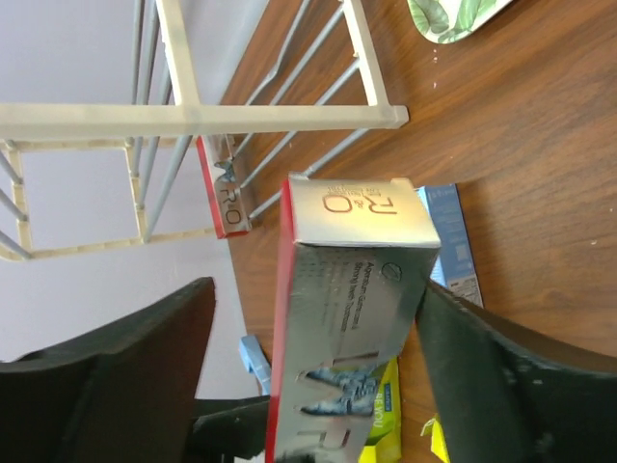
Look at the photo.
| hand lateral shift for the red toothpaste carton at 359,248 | 1.4 cm to the right |
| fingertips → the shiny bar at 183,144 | 18.4 cm |
